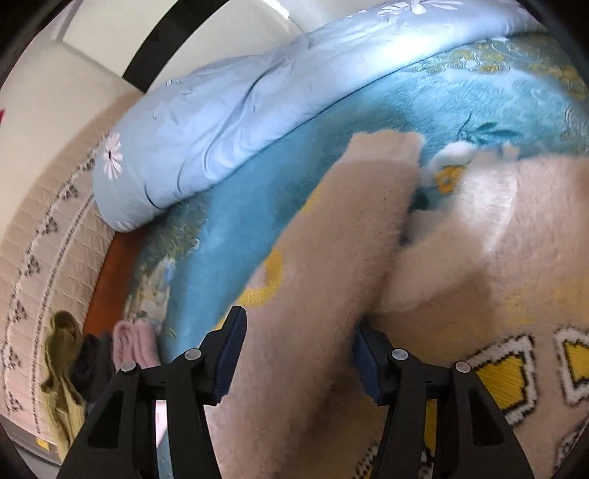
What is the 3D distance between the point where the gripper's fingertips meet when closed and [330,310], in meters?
0.029

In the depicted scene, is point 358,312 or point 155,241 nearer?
point 358,312

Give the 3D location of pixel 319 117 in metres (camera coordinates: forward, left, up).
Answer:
(0.283, -0.037, 0.195)

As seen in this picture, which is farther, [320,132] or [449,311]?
[320,132]

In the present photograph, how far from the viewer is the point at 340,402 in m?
0.095

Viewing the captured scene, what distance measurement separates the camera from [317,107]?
0.280 metres

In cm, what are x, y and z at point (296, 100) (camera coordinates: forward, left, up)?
(28.9, -0.4, 23.2)

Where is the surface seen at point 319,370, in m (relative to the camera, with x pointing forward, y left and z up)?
(0.099, -0.013, -0.057)

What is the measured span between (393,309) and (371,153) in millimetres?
118

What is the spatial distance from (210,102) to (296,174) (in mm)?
315

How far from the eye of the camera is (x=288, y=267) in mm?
141

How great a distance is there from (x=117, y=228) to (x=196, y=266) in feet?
1.840

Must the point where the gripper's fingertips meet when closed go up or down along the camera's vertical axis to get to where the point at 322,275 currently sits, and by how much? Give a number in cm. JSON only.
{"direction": "up", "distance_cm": 2.2}

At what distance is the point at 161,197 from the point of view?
18.92 inches

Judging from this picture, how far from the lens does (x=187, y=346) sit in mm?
244

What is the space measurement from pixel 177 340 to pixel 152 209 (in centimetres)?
42.6

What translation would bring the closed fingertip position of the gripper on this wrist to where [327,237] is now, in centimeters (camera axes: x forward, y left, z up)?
(0.5, -2.0, 4.4)

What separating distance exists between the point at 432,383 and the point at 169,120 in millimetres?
601

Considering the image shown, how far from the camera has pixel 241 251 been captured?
256 millimetres

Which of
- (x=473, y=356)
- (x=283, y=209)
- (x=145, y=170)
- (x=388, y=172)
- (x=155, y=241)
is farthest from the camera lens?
(x=155, y=241)

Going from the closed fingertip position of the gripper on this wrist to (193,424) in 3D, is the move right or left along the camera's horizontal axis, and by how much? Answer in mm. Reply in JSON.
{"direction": "left", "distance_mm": 28}

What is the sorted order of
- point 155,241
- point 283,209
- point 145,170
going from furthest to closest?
point 155,241 > point 145,170 > point 283,209

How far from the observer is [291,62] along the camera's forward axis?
1.099 ft

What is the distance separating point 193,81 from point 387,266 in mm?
663

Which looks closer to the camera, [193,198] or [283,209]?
[283,209]

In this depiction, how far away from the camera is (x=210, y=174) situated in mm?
396

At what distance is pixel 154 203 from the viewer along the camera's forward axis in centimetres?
50.5
